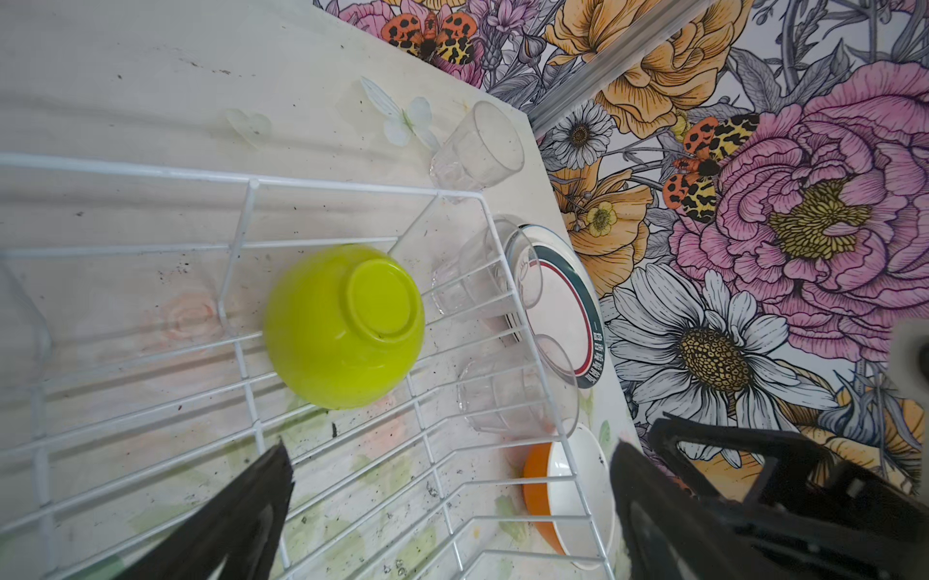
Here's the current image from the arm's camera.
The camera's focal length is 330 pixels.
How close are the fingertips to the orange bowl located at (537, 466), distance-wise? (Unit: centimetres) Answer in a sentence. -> From the fingertips, the distance to the orange bowl located at (537, 466) comes to 28.4 cm.
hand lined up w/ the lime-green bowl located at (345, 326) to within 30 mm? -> No
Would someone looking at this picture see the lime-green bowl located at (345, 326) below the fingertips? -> No.
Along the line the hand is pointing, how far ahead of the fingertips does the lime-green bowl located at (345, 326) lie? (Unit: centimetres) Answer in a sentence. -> The along-axis distance from the fingertips to the lime-green bowl located at (345, 326) works out to 9.5 cm.
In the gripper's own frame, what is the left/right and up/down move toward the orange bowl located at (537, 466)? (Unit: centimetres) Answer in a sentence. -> It's 8.9 cm to the right and 22.1 cm down in the gripper's frame.
